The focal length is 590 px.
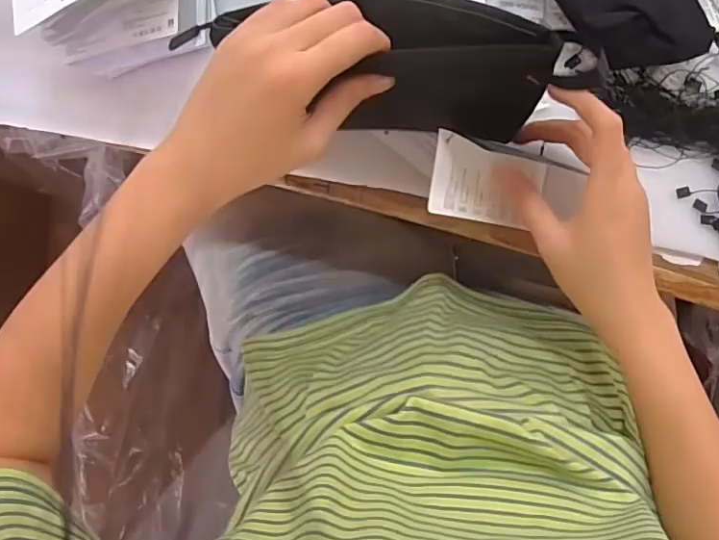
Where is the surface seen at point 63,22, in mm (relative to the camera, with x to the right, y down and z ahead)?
(-206, -165, 340)

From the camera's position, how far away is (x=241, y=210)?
54.8 cm

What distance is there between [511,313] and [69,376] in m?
0.307

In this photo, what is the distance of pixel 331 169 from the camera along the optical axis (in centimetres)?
40.7

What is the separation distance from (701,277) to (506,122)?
0.192 metres

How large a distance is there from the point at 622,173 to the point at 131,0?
0.323 meters

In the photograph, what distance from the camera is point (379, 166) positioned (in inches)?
15.59

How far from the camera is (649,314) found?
321mm

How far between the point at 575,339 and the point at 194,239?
35.5cm

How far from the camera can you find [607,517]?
295 mm

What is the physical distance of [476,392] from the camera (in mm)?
337

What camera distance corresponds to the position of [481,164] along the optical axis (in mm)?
358

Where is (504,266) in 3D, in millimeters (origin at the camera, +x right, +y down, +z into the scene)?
(120, -3, 482)

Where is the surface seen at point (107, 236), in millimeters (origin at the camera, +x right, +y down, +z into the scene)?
(-140, -19, 305)

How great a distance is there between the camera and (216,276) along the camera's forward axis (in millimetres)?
507

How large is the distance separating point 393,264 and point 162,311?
1.305 ft

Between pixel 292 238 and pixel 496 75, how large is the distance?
0.250 m

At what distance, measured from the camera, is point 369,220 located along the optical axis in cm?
53.2
